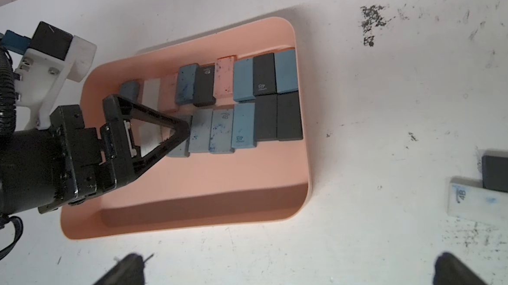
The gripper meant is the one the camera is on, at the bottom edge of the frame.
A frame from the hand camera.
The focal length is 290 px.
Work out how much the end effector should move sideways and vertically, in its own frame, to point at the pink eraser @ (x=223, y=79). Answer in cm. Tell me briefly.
Shift 7.7 cm to the left and 3.8 cm down.

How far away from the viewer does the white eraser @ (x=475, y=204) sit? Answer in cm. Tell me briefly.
Around 23.0 cm.

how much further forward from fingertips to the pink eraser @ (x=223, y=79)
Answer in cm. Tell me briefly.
Roughly 24.7 cm.

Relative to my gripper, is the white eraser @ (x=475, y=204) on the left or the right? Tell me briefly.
Right, no doubt.

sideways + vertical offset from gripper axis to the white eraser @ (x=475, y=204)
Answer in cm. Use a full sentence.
The gripper should go 14.5 cm to the right and 8.1 cm down.

